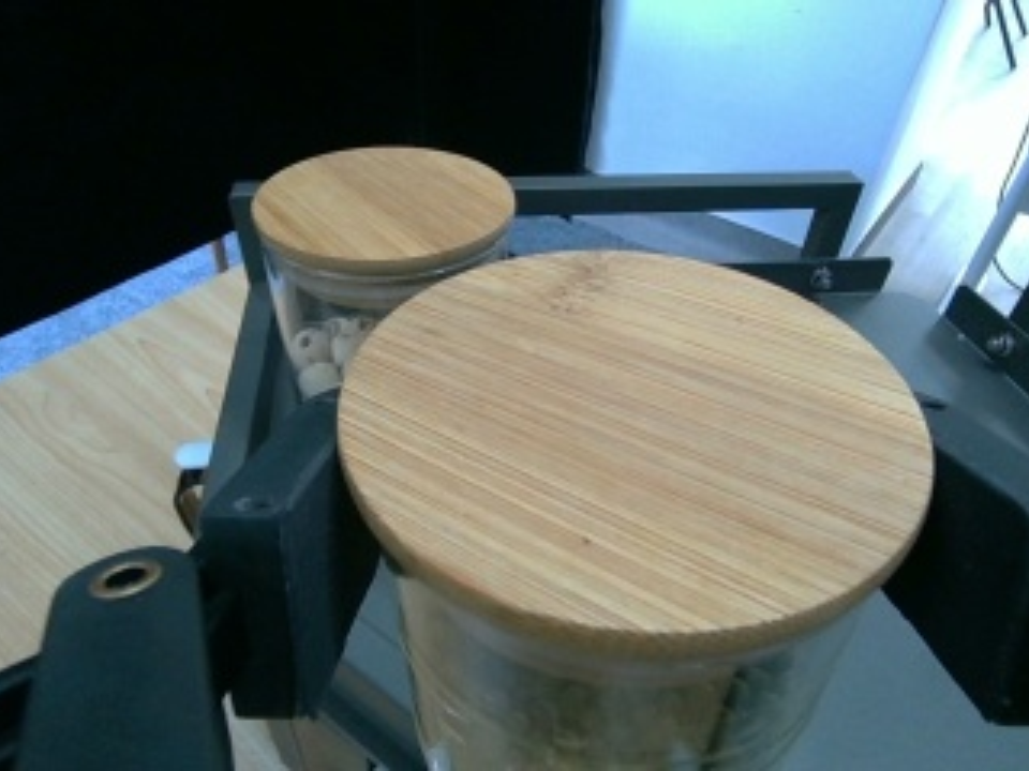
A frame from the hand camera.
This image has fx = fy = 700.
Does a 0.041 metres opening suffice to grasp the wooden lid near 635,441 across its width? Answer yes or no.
no
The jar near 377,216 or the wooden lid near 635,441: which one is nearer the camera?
That would be the wooden lid.
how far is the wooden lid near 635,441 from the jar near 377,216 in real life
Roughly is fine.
Roughly 13 centimetres in a straight line.
